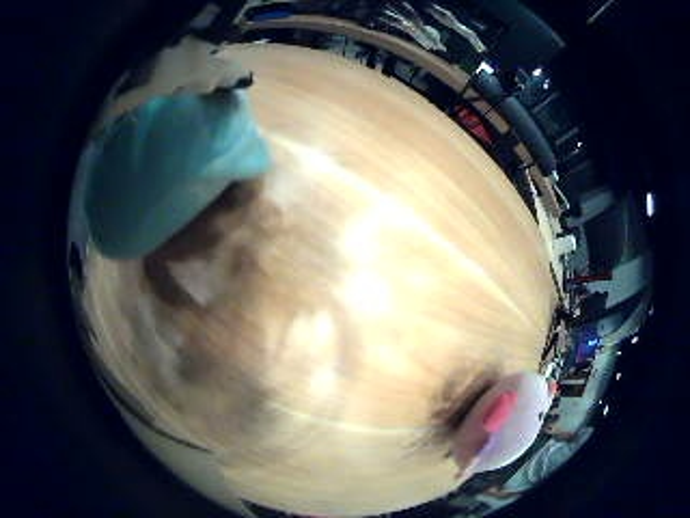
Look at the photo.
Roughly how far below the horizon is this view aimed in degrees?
74 degrees
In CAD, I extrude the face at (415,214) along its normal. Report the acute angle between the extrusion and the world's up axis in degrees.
0 degrees
